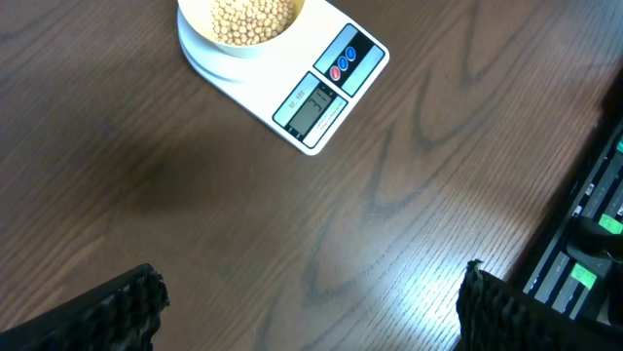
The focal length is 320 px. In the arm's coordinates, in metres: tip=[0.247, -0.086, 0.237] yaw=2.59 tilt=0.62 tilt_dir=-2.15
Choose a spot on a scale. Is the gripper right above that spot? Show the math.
Scale: at (299, 86)
Going straight down, the gripper lands at: (308, 246)
Offset right in the image ≈ -0.012 m
Offset up in the image ≈ 0.170 m
Image right, in the arm's axes = (cos(yaw), sin(yaw)) = (cos(2.59), sin(2.59)) = (-0.852, 0.524)
Image up, in the arm's axes = (-sin(yaw), cos(yaw)) = (-0.524, -0.852)
Move = offset right · image right + offset up · image up = -0.012 · (-0.852, 0.524) + 0.170 · (-0.524, -0.852) = (-0.079, -0.151) m
Goal = tip + move = (0.247, -0.086) + (-0.079, -0.151) = (0.168, -0.237) m
Distance to move = √((-0.079)² + (-0.151)²) = 0.170 m
Lined up (within 0.02 m)? 0.170 ≥ 0.02, so no
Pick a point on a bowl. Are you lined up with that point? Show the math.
Bowl: at (243, 52)
Going straight down, the gripper lands at: (308, 246)
Offset right in the image ≈ -0.063 m
Offset up in the image ≈ 0.180 m
Image right, in the arm's axes = (cos(yaw), sin(yaw)) = (cos(2.59), sin(2.59)) = (-0.852, 0.524)
Image up, in the arm's axes = (-sin(yaw), cos(yaw)) = (-0.524, -0.852)
Move = offset right · image right + offset up · image up = -0.063 · (-0.852, 0.524) + 0.180 · (-0.524, -0.852) = (-0.041, -0.186) m
Goal = tip + move = (0.247, -0.086) + (-0.041, -0.186) = (0.206, -0.272) m
Distance to move = √((-0.041)² + (-0.186)²) = 0.190 m
Lined up (within 0.02 m)? 0.190 ≥ 0.02, so no
